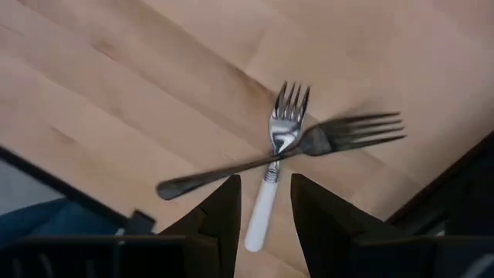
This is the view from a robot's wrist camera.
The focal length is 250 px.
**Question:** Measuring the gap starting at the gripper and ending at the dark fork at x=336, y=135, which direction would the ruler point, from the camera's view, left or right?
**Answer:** Right

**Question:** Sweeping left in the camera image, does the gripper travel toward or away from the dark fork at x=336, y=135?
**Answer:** Away from

